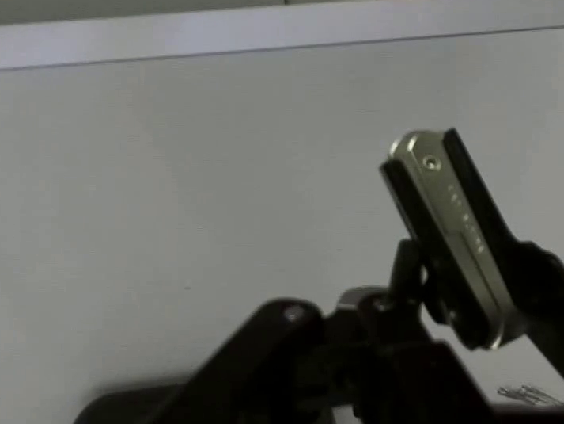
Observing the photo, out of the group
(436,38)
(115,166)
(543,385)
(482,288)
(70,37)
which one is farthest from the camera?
(543,385)

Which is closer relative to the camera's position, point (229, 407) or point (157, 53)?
point (229, 407)

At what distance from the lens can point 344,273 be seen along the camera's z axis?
339 millimetres

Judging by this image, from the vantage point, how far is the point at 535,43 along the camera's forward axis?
23.7cm

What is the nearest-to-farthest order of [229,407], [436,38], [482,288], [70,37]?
[229,407] < [482,288] < [436,38] < [70,37]

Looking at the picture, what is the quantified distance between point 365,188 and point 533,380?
0.26 m

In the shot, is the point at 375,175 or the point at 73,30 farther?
the point at 375,175

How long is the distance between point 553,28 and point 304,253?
0.17m

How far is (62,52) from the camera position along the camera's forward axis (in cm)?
25.1

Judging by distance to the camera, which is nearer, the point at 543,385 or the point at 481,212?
the point at 481,212

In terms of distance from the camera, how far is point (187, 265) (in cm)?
32.9

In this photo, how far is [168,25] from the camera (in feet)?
0.84

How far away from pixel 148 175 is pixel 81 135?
0.110ft

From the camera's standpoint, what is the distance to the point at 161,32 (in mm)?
253

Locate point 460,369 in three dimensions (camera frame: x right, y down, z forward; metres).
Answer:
(0.030, 0.026, 0.094)

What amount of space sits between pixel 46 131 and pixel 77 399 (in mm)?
228

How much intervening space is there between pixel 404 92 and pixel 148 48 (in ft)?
0.36

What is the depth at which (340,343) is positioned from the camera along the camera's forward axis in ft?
0.39

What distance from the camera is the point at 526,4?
24.3cm

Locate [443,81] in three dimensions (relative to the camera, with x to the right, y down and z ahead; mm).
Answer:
(71, -58, 250)

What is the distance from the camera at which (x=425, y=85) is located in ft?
0.83

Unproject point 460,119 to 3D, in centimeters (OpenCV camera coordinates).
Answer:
(8.4, -4.4, 26.4)

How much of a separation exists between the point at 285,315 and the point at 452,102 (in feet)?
0.57
